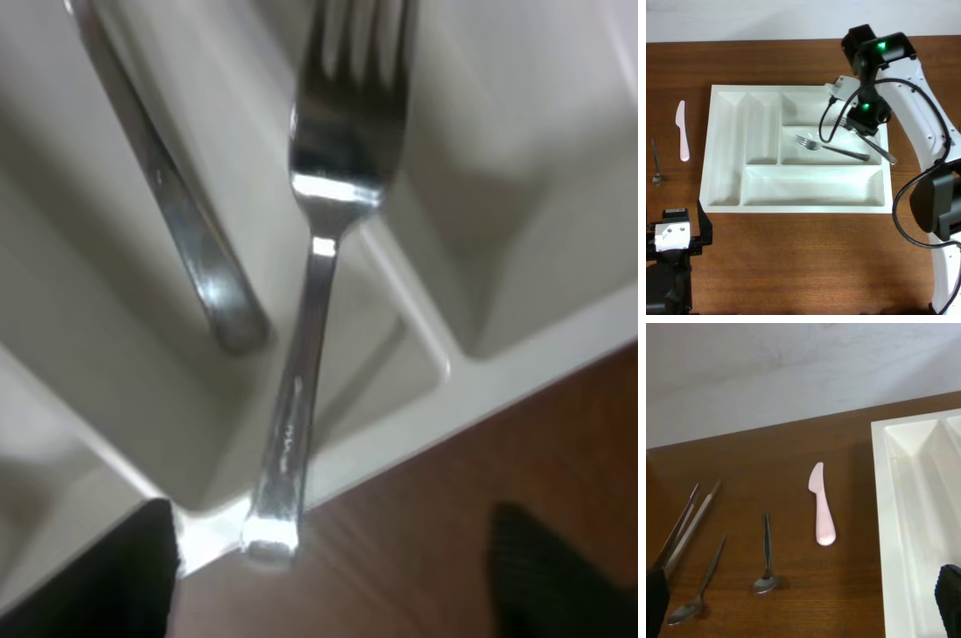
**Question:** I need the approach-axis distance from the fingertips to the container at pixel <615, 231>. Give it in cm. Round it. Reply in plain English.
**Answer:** 10 centimetres along the approach axis.

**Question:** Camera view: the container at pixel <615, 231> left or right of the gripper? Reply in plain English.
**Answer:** Right, judging by the image.

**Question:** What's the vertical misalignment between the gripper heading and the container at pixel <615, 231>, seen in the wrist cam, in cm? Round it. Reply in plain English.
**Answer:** I'd say 2 centimetres up.

